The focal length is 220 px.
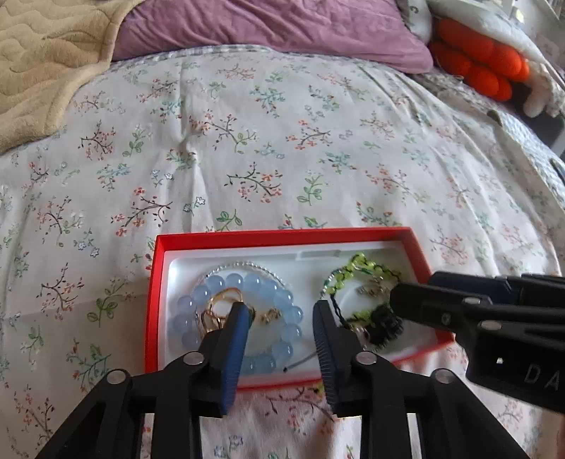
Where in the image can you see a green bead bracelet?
(344,277)

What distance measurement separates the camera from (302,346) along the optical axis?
0.14 metres

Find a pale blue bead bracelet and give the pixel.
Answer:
(288, 300)

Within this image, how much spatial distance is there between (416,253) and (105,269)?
0.805 ft

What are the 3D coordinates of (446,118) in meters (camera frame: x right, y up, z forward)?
(0.295, 0.215, 0.363)

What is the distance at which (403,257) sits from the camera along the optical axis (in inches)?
7.06

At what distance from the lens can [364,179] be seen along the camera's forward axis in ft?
0.91

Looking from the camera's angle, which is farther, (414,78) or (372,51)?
(414,78)

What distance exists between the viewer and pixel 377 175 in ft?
0.93

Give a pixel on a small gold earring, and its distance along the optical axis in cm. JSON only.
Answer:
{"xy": [269, 315], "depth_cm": 14.5}

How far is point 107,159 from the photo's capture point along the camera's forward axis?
0.25 m

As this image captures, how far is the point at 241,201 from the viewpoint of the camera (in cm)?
23.8

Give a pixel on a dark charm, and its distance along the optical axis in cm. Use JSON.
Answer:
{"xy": [384, 326], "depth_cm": 14.3}

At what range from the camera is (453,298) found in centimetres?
9.5

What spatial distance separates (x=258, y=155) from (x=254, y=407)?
0.792 feet

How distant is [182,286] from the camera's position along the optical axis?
5.86 inches

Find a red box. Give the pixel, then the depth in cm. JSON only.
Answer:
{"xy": [282, 235], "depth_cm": 16.4}

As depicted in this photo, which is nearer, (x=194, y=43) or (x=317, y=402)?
(x=317, y=402)

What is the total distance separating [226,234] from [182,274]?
38 mm

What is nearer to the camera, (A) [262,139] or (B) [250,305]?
(B) [250,305]

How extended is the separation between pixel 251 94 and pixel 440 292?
0.31 metres

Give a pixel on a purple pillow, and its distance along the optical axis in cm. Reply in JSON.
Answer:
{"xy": [268, 25], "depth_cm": 41.7}

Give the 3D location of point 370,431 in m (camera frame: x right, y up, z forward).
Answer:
(0.022, -0.049, 0.048)
